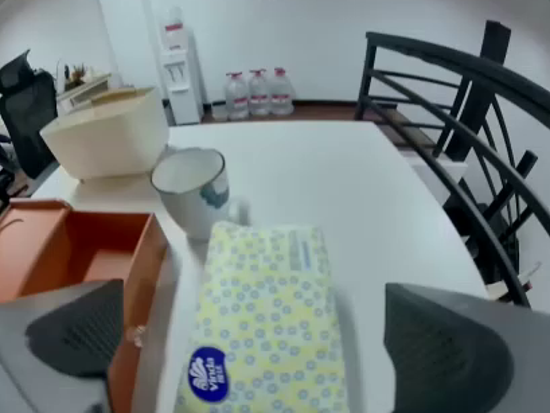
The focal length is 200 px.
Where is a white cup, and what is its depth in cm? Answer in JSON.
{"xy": [201, 203], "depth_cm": 19.4}
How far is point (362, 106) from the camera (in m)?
1.18
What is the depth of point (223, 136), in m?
0.45
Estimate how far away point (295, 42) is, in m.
1.92
